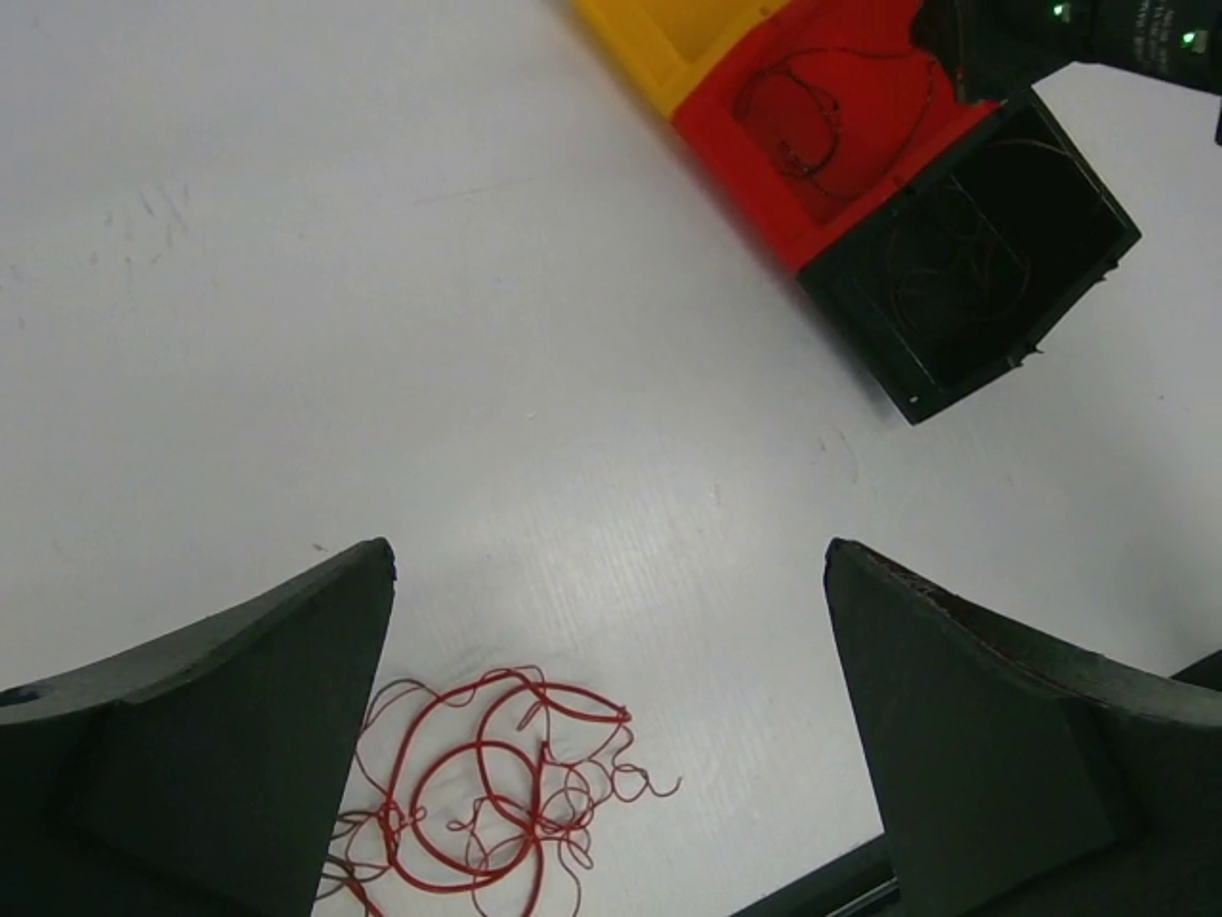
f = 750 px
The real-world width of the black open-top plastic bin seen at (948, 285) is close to 12 cm.
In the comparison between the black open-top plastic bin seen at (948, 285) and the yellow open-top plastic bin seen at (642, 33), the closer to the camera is the yellow open-top plastic bin.
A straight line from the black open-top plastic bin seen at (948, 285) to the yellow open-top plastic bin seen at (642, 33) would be 26 cm long.
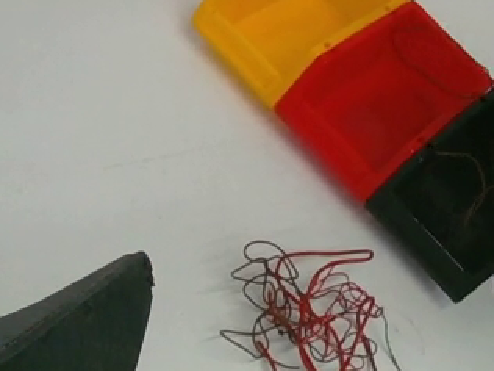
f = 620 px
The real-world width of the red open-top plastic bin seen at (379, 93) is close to 12 cm.
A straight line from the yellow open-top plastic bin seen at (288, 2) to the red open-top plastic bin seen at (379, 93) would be 14 cm long.
